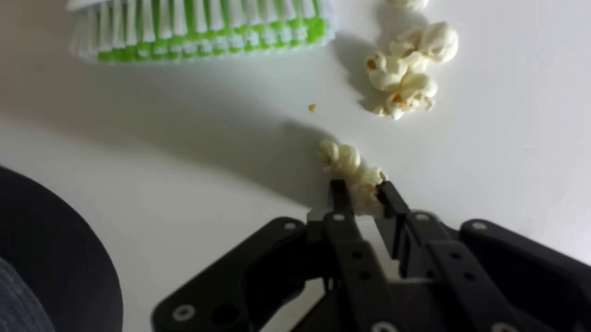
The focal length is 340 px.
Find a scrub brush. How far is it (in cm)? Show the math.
Location: (130, 30)
Endpoints: (74, 31), (335, 31)
Span in pixels = 335 - 74 = 261 px
Real span ≈ 9.9 cm
Depth = focal length × real span / span in pixels = 340 × 9.9 / 261 = 12.9 cm
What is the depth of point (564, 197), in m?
0.18
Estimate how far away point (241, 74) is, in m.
0.16
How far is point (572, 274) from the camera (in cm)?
9.6
